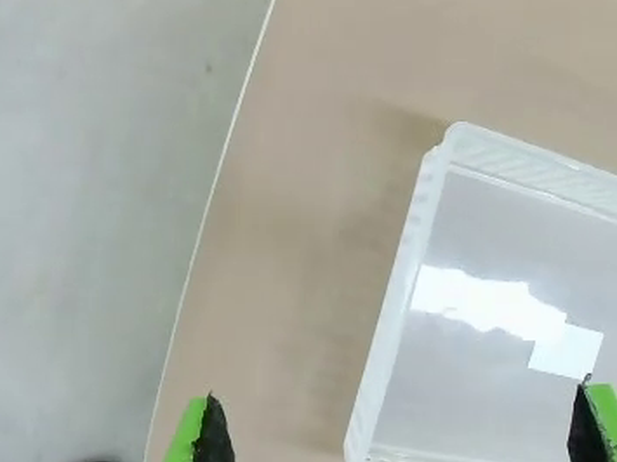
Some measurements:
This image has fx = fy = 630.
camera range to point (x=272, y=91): 36.2 cm
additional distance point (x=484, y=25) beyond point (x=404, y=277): 6.3 cm
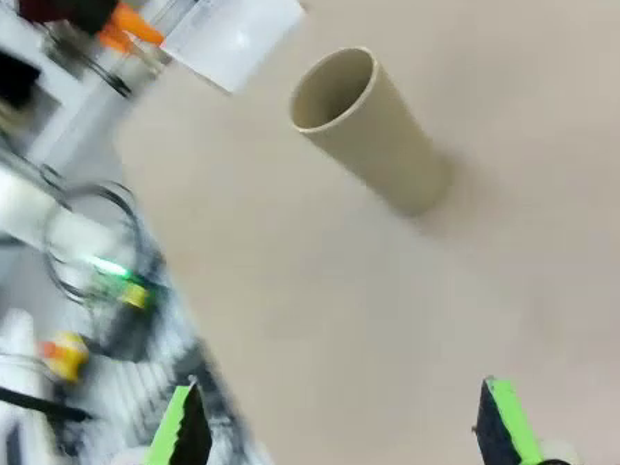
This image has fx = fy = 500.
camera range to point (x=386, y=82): 37.2 cm
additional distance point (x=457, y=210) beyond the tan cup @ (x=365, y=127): 8.1 cm
